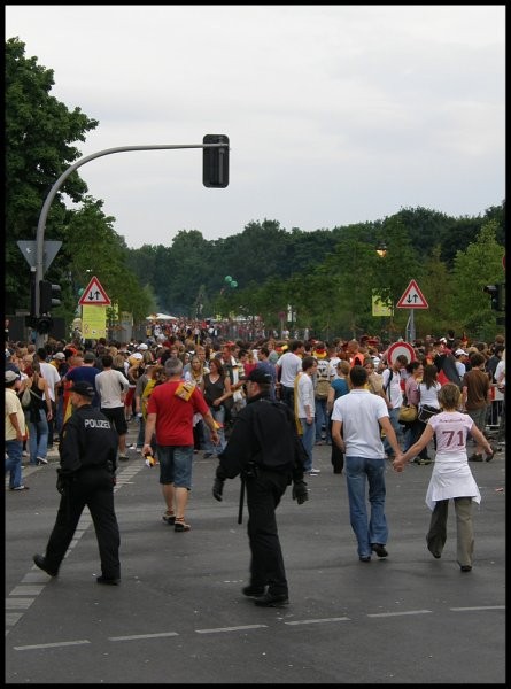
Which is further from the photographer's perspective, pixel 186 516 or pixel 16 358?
pixel 16 358

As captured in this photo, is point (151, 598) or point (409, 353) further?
point (409, 353)

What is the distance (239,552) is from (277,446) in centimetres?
233

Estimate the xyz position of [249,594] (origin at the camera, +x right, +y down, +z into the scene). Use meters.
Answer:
(-0.04, 1.83, 11.19)

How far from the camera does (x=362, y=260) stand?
234 ft

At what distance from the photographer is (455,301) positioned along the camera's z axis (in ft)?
208

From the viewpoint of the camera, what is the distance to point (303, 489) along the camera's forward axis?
468 inches

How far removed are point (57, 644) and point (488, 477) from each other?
495 inches

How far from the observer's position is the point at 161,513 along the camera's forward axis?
54.6 ft

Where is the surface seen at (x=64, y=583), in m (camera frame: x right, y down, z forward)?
(-1.48, 1.86, 11.82)

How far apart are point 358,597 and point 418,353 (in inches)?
787

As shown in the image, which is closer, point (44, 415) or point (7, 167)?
point (44, 415)

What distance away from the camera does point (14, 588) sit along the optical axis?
454 inches

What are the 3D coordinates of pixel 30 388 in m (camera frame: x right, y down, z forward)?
(-3.27, 0.64, 22.12)

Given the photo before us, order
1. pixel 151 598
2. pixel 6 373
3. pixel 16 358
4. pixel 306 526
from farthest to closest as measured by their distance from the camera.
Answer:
1. pixel 16 358
2. pixel 6 373
3. pixel 306 526
4. pixel 151 598

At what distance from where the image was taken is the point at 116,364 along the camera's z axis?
1083 inches

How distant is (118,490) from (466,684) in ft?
38.5

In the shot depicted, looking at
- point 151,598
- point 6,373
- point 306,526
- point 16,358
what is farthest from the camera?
point 16,358

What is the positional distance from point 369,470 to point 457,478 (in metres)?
0.84

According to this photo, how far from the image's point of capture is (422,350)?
31641 mm

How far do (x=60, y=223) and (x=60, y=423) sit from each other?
33332 mm

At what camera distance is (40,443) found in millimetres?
23125

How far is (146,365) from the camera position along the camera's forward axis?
3027cm
